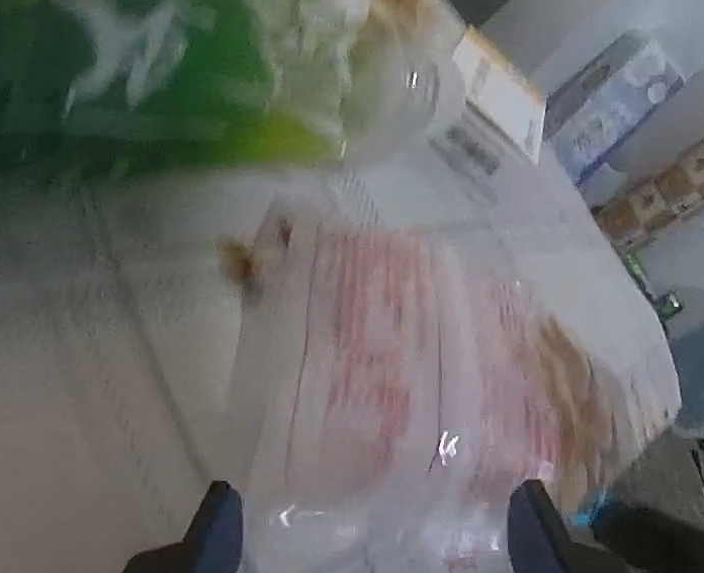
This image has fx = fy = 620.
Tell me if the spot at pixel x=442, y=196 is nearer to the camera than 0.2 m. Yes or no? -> No
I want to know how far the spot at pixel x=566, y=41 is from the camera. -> 129.5 cm
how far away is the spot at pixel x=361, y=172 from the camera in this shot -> 27.2 cm
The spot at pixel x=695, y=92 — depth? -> 153.1 cm
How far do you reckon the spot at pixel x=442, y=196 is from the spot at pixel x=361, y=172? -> 5.1 cm
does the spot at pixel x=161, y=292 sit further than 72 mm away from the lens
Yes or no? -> Yes
